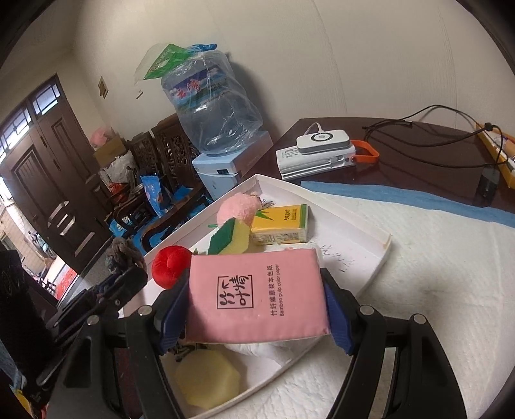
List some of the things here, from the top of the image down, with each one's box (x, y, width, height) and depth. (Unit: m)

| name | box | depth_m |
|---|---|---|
| plastic water bottle | [161, 50, 101, 105] | 0.579 |
| wooden chair | [142, 114, 67, 138] | 1.150 |
| white tray | [123, 175, 268, 244] | 0.215 |
| pink plush toy | [217, 193, 45, 33] | 0.283 |
| yellow tissue pack | [250, 204, 58, 41] | 0.243 |
| green yellow sponge | [208, 218, 42, 37] | 0.232 |
| red ball | [152, 245, 40, 44] | 0.240 |

